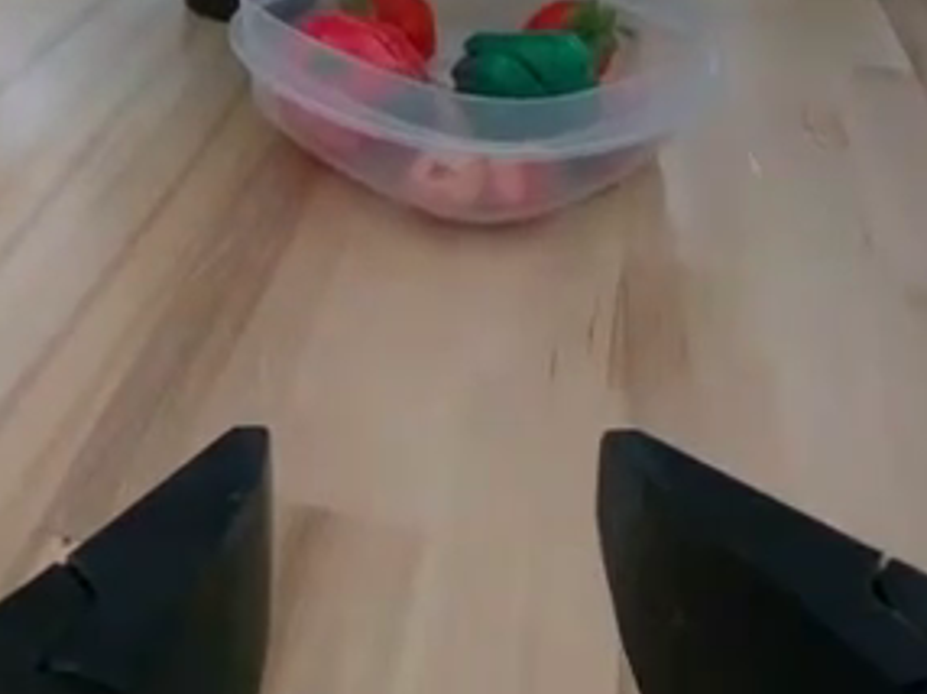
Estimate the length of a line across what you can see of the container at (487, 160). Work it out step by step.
Actual size: about 17.7 cm
Edge pixels: (257, 100), (712, 51)
Apparent size = sqrt((712 - 257)^2 + (100 - 51)^2) = 458 px
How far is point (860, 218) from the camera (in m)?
0.389
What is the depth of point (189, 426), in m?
0.282
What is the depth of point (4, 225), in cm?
35.7
